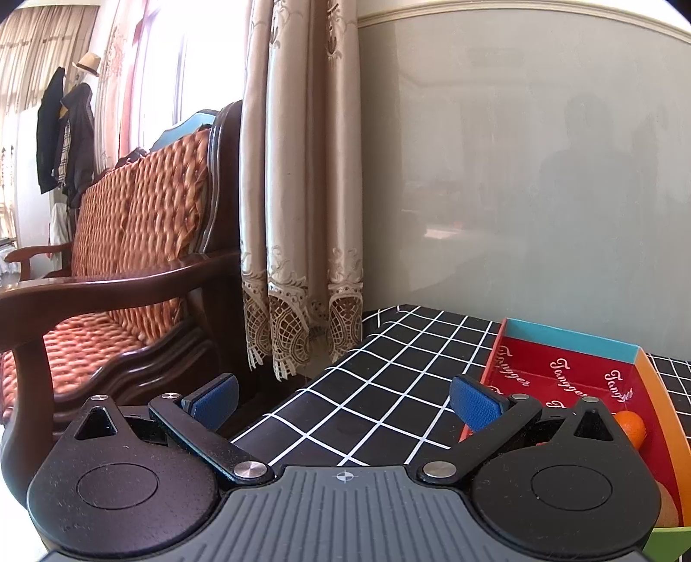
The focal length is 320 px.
Q1. Pick the farther one: the glossy grey wall seen at (540, 195) or the spot at (427, 405). Use a full sentence.
A1. Between the glossy grey wall seen at (540, 195) and the spot at (427, 405), the one lying at greater depth is the glossy grey wall seen at (540, 195).

Q2. At what distance from the camera does the wooden sofa seen at (130, 260) appear? (Unit: centimetres) Use a full sentence.
A2. In this image, the depth of the wooden sofa seen at (130, 260) is roughly 74.9 cm.

Q3. Work out how far the checked tabletop seen at (389, 389) is from the camera's viewpoint. (Unit: centimetres) Use a full sentence.
A3. Along the camera's viewing axis, the checked tabletop seen at (389, 389) is 29.2 cm out.

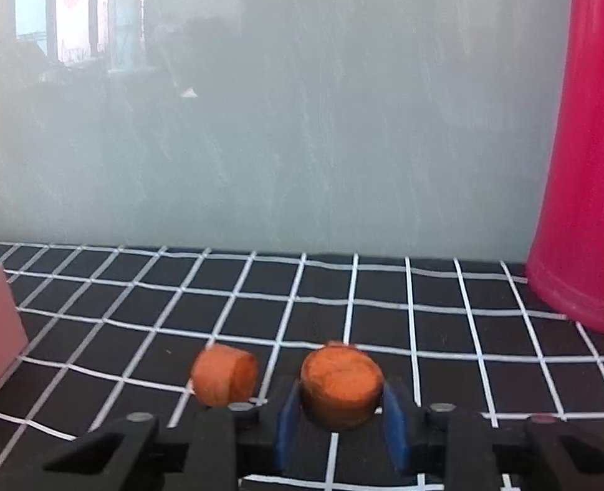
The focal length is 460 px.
Q4. Pick the farther one: the spot at (265, 164) or the spot at (599, 268). Use a full sentence.
A4. Between the spot at (265, 164) and the spot at (599, 268), the one lying at greater depth is the spot at (265, 164).

Q5. At what distance from the camera does the spot at (184, 86) appear? (Unit: centimetres) Use a full sentence.
A5. In this image, the depth of the spot at (184, 86) is roughly 35.4 cm.

Q6. Work out how far the spot at (584, 20) is from the camera's viewpoint. (Unit: centimetres) Use a full sentence.
A6. Along the camera's viewing axis, the spot at (584, 20) is 22.7 cm out.

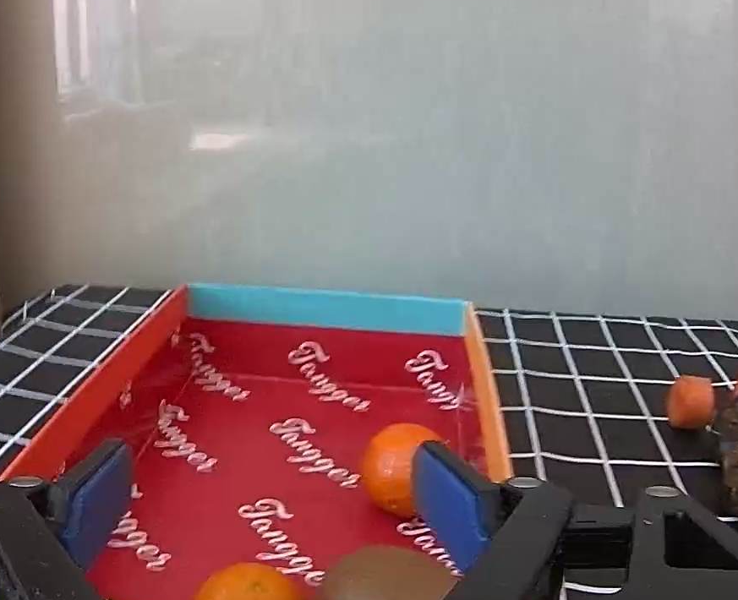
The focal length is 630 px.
Q7. Pick the farther one: the spot at (472, 35) or the blurred kiwi seen at (390, 587). Use a full sentence.
A7. Between the spot at (472, 35) and the blurred kiwi seen at (390, 587), the one lying at greater depth is the spot at (472, 35).

Q8. At what distance from the camera does the spot at (151, 205) appear? (Unit: centimetres) Use a full sentence.
A8. In this image, the depth of the spot at (151, 205) is roughly 53.3 cm.

Q9. Work out how far the red tray seen at (191, 359) is from the camera's viewpoint. (Unit: centimetres) Use a full sentence.
A9. Along the camera's viewing axis, the red tray seen at (191, 359) is 36.7 cm out.

